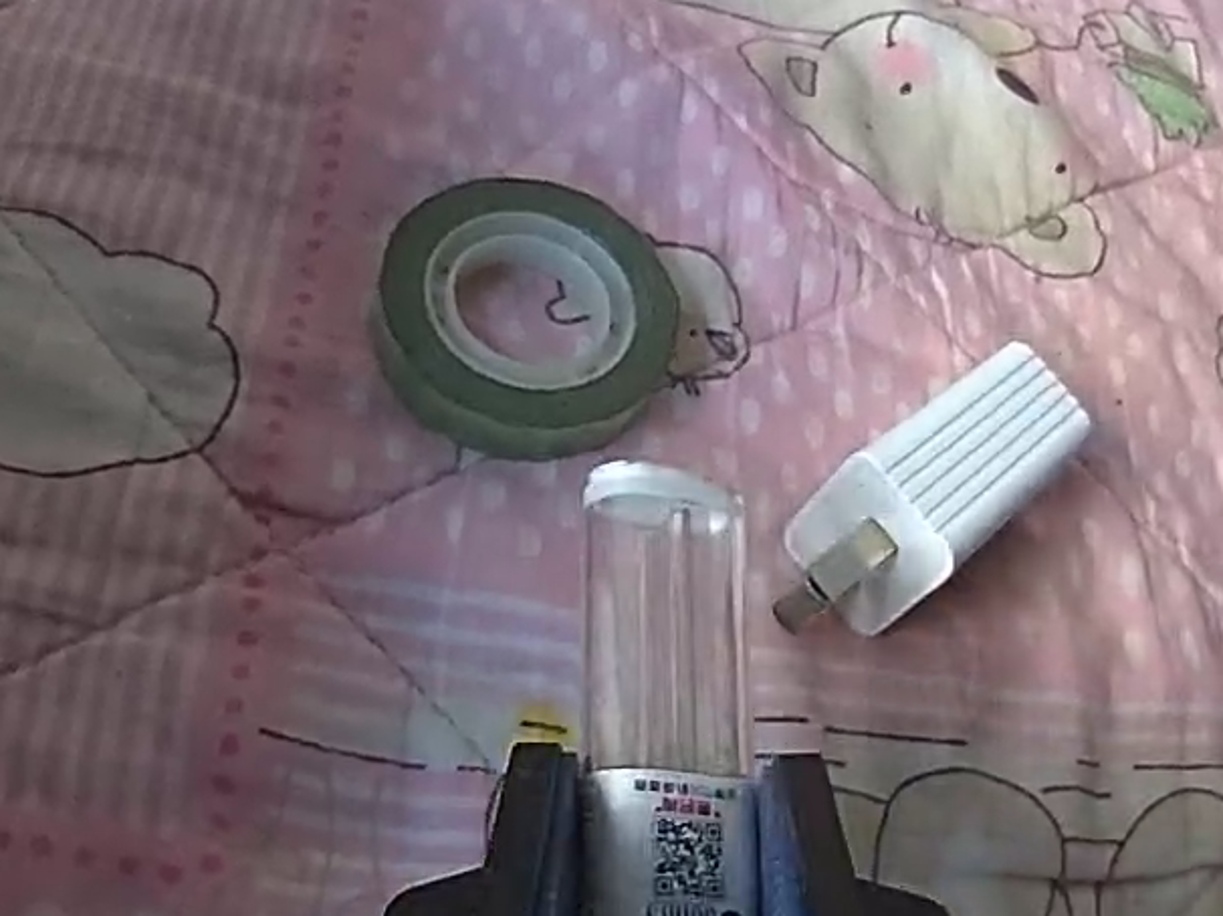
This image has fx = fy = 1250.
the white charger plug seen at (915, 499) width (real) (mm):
21
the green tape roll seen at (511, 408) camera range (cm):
18.2
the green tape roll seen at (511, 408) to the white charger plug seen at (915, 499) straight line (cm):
6.0
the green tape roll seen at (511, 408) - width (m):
0.047
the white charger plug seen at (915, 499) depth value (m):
0.171
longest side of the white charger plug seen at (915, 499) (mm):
57
